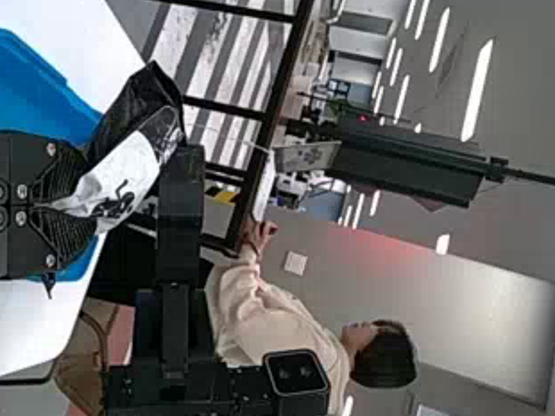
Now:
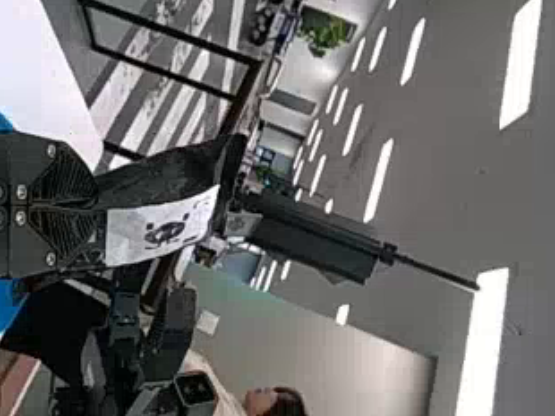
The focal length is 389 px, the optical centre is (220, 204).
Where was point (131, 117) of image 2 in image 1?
[192, 65]
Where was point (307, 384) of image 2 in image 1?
[409, 318]
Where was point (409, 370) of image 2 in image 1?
[530, 298]
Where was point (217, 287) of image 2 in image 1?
[303, 229]
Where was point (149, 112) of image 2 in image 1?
[210, 58]
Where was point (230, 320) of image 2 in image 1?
[319, 261]
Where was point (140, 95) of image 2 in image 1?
[198, 42]
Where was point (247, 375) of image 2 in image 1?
[345, 310]
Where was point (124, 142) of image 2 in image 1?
[189, 91]
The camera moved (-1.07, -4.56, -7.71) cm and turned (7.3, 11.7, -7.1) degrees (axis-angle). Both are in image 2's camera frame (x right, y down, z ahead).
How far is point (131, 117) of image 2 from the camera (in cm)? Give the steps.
In image 1: (192, 65)
Lens distortion: small
Without the rotation = (192, 65) rotated by (-7.3, -11.7, 7.1) degrees = (127, 108)
Parallax in y = 108 - 117 = -9 px, too small to triangulate
Estimated depth ≈ 316.7 cm
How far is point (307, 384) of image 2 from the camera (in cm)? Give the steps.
In image 1: (409, 318)
Lens distortion: small
Without the rotation = (409, 318) rotated by (-7.3, -11.7, 7.1) degrees = (307, 381)
Parallax in y = 381 - 384 = -3 px, too small to triangulate
Estimated depth ≈ 227.4 cm
